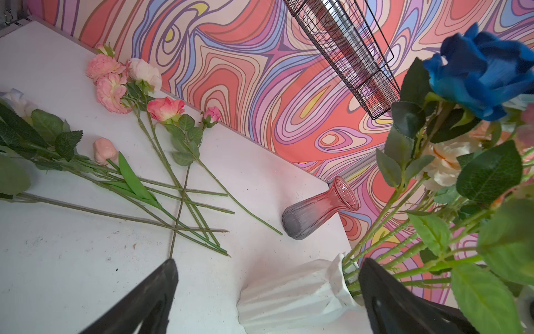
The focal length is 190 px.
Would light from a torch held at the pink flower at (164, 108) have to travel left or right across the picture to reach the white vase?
Right.
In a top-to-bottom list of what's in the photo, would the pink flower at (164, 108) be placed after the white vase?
No.
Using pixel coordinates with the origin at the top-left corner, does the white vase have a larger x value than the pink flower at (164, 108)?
Yes.
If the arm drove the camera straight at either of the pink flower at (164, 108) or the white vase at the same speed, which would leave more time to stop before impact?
The pink flower.
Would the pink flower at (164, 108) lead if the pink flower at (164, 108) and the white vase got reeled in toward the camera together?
No.
